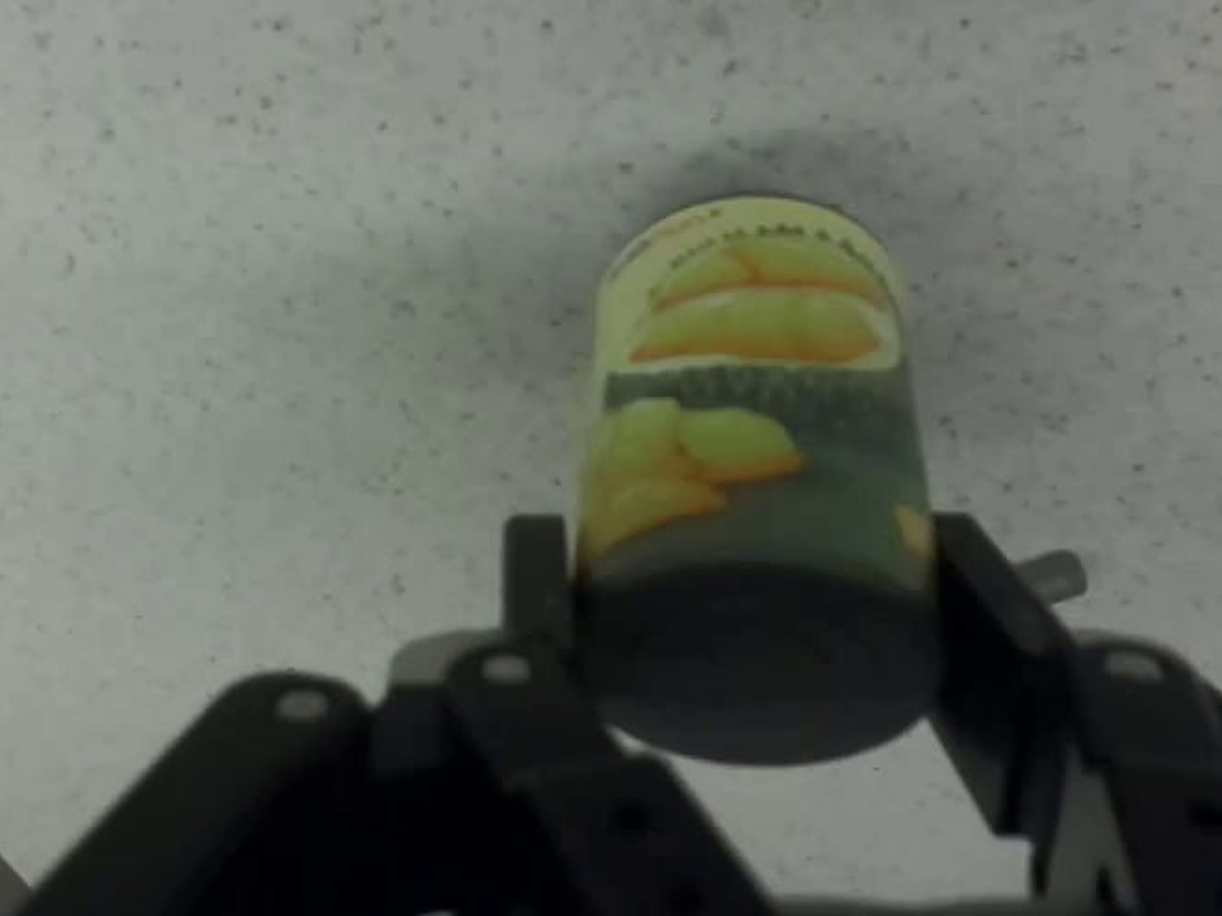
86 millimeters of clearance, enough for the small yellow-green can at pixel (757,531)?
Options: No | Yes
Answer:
Yes
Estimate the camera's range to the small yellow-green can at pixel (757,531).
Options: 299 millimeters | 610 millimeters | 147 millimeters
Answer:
147 millimeters
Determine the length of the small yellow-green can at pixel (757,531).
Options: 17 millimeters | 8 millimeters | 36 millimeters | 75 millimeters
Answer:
75 millimeters
